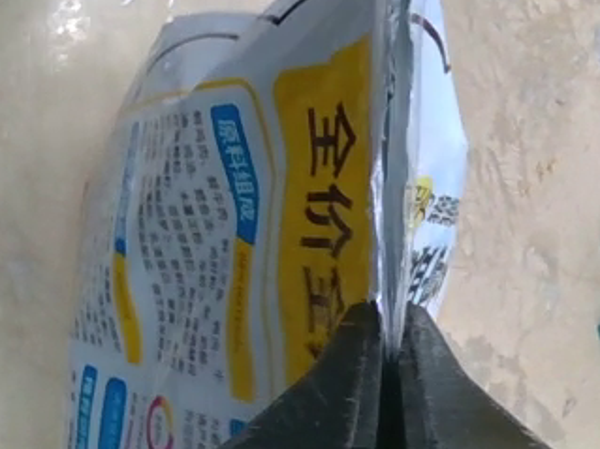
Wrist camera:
Assess if pixel [76, 207] is at a larger distance from the camera than pixel [544, 371].
A. Yes B. No
=> B.
Between pixel [76, 207] and pixel [356, 173], what's the distance?
A. 0.26 meters B. 0.14 meters
=> A.
How far off is pixel [333, 220] from whoever took this picture?
A. 0.04 meters B. 0.16 meters C. 0.08 meters D. 0.34 meters
=> B.
